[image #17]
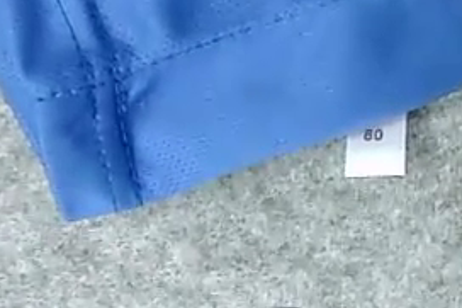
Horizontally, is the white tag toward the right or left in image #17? right
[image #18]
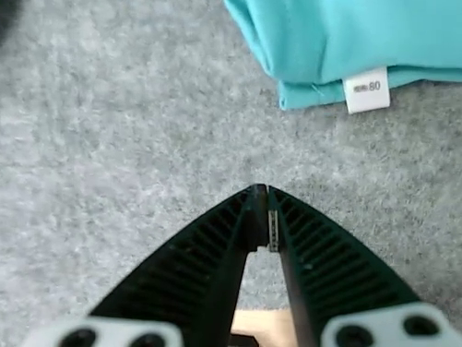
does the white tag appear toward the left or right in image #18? right
